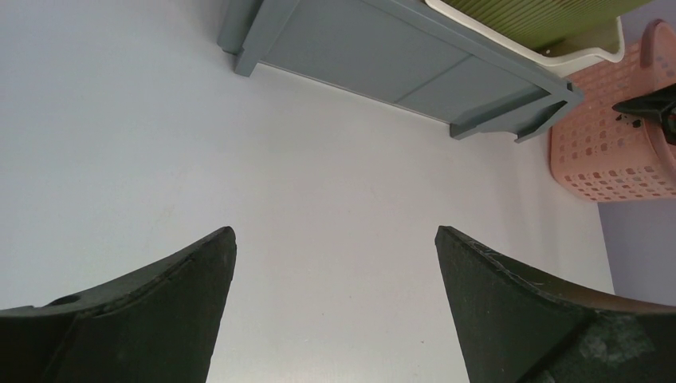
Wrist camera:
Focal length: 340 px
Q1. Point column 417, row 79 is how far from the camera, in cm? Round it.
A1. 39

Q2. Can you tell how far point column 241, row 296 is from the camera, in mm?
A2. 323

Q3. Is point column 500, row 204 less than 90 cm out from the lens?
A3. Yes.

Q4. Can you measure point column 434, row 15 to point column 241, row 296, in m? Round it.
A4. 0.30

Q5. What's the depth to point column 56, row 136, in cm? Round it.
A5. 27

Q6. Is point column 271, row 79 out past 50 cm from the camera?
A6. No.

